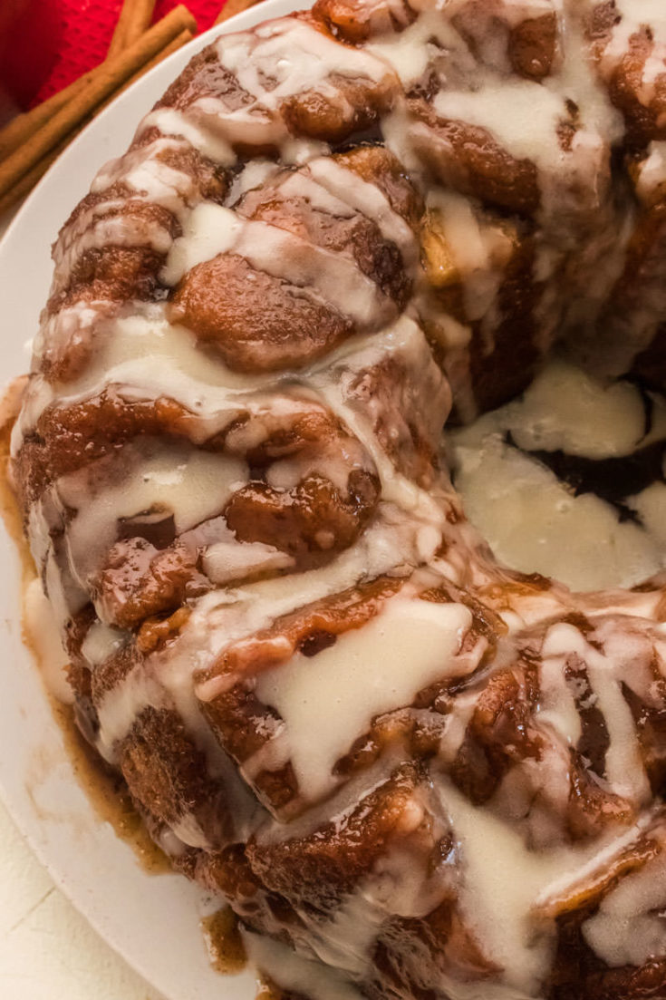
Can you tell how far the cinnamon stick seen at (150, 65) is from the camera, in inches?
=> 20.9 inches
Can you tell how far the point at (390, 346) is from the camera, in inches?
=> 16.0 inches
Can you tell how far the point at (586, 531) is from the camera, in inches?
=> 18.4 inches
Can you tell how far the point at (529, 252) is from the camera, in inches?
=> 16.7 inches
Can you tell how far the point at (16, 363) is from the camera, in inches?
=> 19.3 inches
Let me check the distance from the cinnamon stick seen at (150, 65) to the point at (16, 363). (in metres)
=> 0.113 metres
